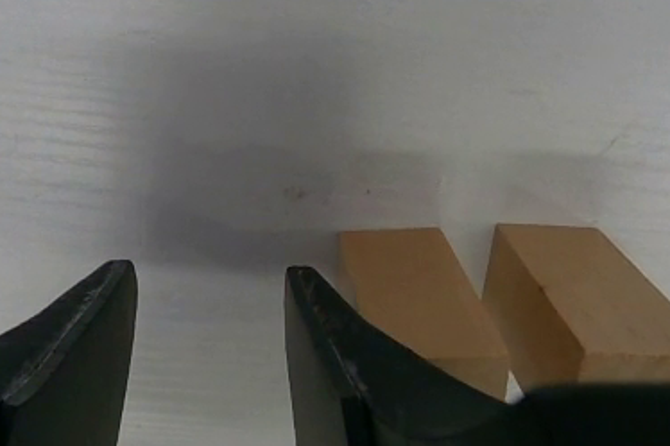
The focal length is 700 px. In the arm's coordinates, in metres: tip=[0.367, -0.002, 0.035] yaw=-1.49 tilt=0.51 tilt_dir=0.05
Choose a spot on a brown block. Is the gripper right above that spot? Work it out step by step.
Brown block: at (583, 317)
Where the gripper would land: (210, 242)
Gap right in the picture ≈ 0.070 m
Gap up in the picture ≈ 0.002 m
Picture right, in the arm's axes = (cos(yaw), sin(yaw)) = (cos(-1.49), sin(-1.49)) = (0.081, -0.997)
Picture up, in the arm's axes = (-sin(yaw), cos(yaw)) = (0.997, 0.081)
Move = gap right × picture right + gap up × picture up = 0.070 × (0.081, -0.997) + 0.002 × (0.997, 0.081) = (0.008, -0.070) m
Target = tip + move = (0.367, -0.002) + (0.008, -0.070) = (0.375, -0.072) m
Distance to move = √(0.008² + (-0.070)²) = 0.070 m
Lined up (within 0.02 m)? 0.070 ≥ 0.02, so no
